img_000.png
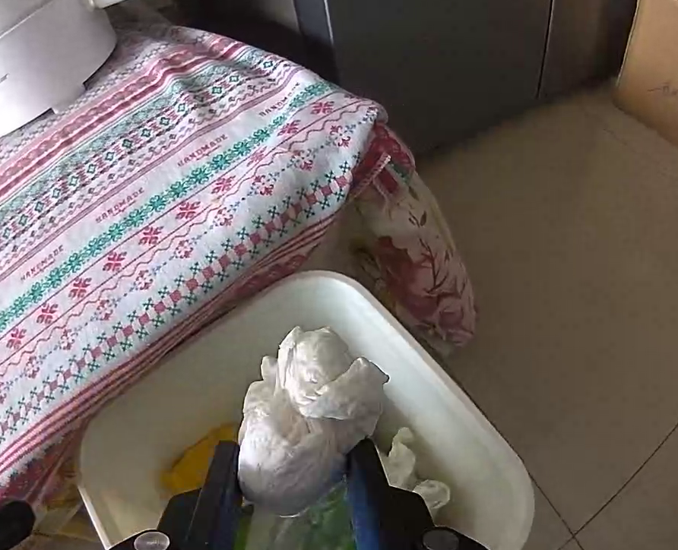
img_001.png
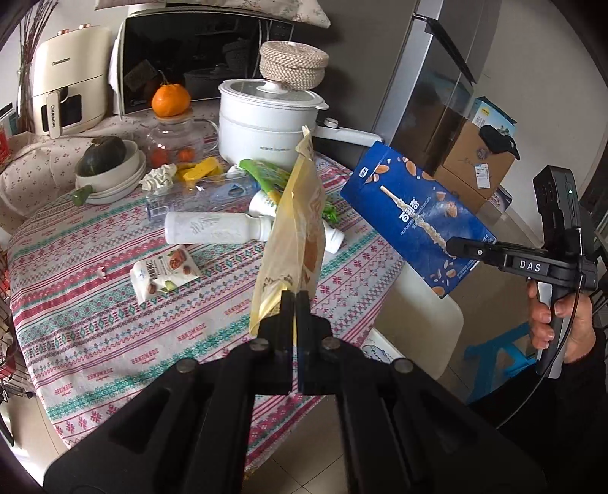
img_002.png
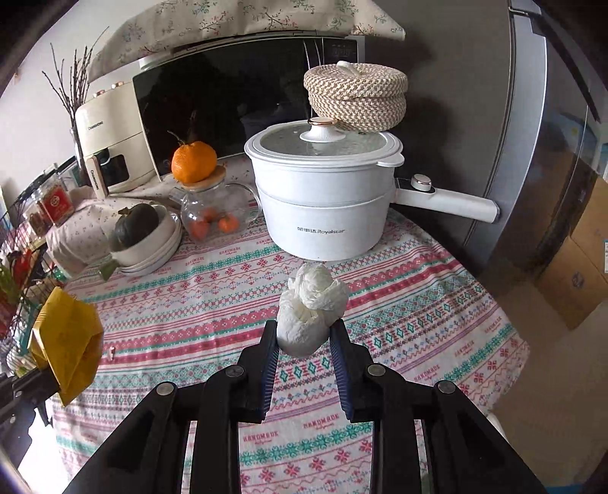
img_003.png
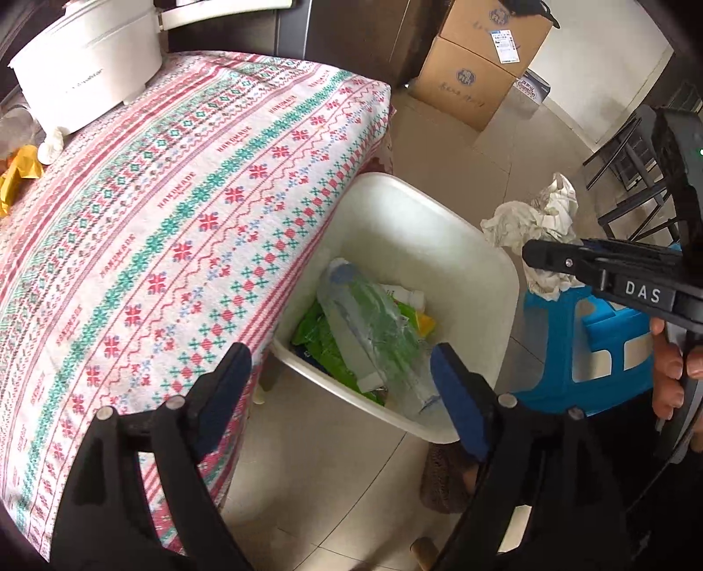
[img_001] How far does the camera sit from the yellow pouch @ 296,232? 135 mm from the camera.
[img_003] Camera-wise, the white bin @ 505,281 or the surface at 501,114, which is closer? The white bin @ 505,281 is closest.
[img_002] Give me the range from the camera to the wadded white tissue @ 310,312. Somewhere near 104 mm.
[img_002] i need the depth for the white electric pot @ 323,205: It's about 284 mm away.
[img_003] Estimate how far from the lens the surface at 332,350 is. About 360 mm.
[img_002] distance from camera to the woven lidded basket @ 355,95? Maybe 245 mm.
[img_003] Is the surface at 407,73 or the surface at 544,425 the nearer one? The closer one is the surface at 544,425.
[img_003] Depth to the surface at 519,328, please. The surface at 519,328 sits about 543 mm away.
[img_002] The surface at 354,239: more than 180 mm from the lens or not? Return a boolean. True
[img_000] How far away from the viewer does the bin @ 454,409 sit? Roughly 250 mm.
